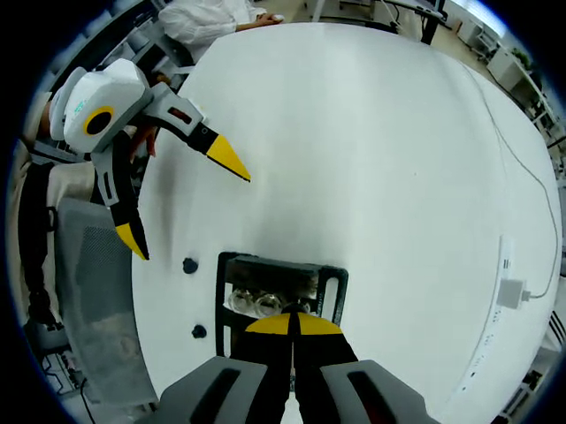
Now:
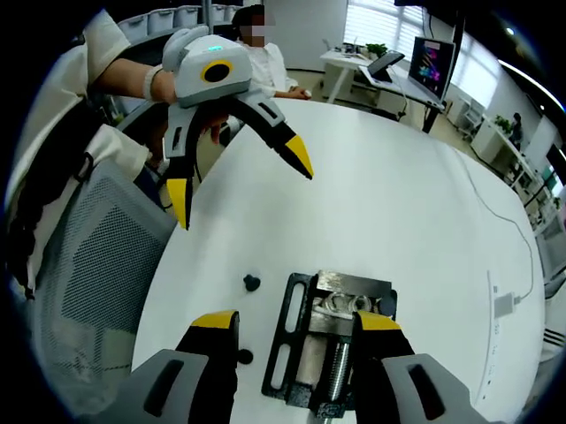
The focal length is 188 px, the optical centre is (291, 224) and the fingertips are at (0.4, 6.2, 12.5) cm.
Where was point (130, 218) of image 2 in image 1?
[101, 228]
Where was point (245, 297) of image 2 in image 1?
[189, 278]
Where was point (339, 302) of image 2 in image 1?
[243, 301]
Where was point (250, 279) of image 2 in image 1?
[189, 262]
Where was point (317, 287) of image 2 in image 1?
[226, 280]
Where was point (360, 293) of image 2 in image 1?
[272, 290]
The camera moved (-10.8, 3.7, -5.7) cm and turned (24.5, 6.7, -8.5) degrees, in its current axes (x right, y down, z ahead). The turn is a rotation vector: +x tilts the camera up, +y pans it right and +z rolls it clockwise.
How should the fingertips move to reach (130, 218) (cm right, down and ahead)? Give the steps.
Match in image 1: (101, 228)
Lens distortion: too large to triangulate
Depth ~ 19.5 cm
Right of the camera ~ -23.1 cm
Down from the camera ~ -0.9 cm
From the fingertips = (right, down, depth) - fingertips = (-23.1, -0.9, 19.5) - (0.4, 6.2, 12.5) = (-23.5, -7.1, 7.0) cm
Between the fingers? no
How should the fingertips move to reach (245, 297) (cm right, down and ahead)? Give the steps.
Match in image 1: (189, 278)
Lens distortion: too large to triangulate
Depth ~ 20.1 cm
Right of the camera ~ -5.4 cm
Down from the camera ~ 8.4 cm
From the fingertips = (right, down, depth) - fingertips = (-5.4, 8.4, 20.1) - (0.4, 6.2, 12.5) = (-5.8, 2.2, 7.6) cm
Between the fingers? no
